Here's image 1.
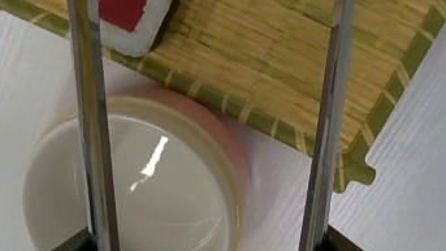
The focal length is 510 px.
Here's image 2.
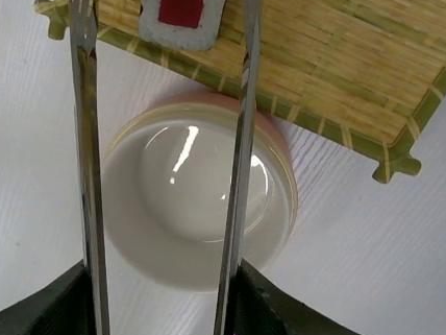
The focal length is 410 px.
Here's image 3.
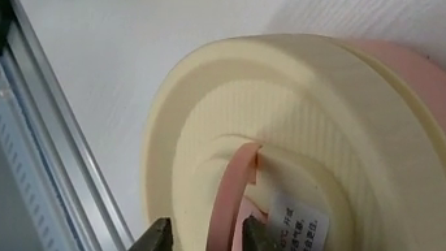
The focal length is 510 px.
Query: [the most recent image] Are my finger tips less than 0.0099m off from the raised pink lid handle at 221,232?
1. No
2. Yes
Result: 1
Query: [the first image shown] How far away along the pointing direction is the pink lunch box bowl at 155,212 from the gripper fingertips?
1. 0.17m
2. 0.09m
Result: 2
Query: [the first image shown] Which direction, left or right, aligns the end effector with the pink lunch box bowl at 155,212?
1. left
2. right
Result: 1
